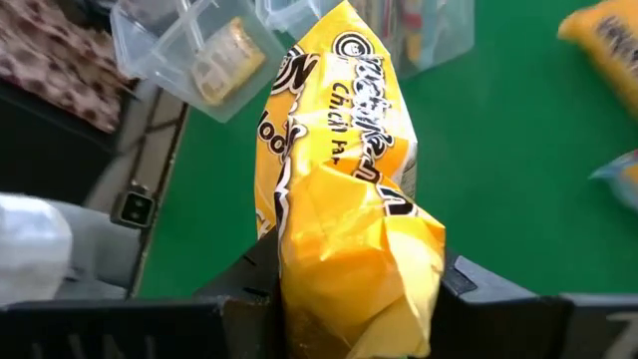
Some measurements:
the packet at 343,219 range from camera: 68 mm
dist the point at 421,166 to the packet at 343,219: 260 mm
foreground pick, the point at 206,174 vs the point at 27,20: the point at 206,174
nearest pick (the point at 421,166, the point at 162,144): the point at 421,166
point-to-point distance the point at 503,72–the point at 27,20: 2822 mm
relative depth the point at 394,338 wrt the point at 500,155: -215 mm
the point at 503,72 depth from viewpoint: 306 mm
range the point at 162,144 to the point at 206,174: 1972 mm
